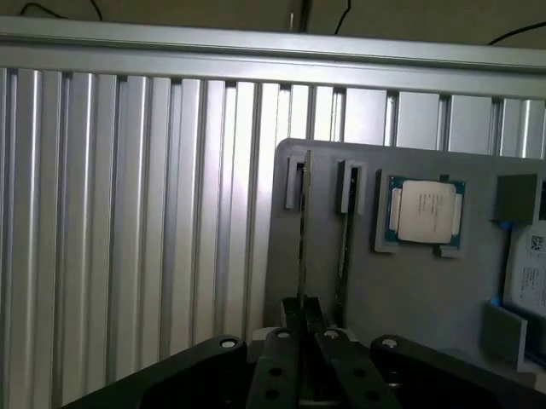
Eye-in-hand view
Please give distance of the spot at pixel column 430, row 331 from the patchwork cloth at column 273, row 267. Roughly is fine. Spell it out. Not in view
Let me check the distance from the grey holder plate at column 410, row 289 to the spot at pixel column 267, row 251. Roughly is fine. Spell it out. Eleven centimetres
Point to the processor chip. column 426, row 214
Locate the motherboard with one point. Motherboard not visible
